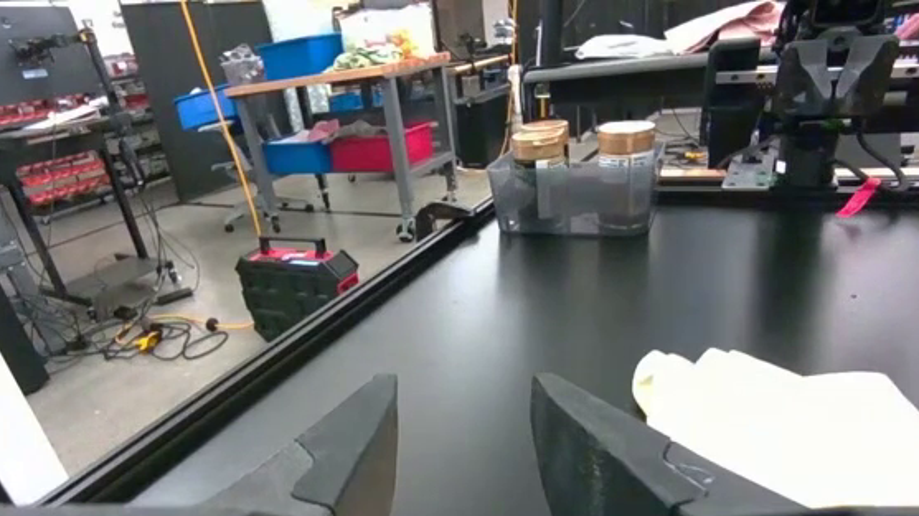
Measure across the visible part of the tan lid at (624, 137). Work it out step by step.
Real size ≈ 5.8 cm
Edges: (598, 137), (654, 137)
Apparent size = 654 - 598 = 56 px
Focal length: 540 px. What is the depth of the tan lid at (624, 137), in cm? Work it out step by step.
Distance from the camera = focal length * real size / apparent size = 540 * 5.8 / 56 = 55.9 cm
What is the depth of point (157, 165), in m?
4.868
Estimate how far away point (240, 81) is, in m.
3.304
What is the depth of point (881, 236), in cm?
50.5
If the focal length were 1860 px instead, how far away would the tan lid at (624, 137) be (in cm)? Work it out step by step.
Distance from the camera = focal length * real size / apparent size = 1860 * 5.8 / 56 = 192.6 cm
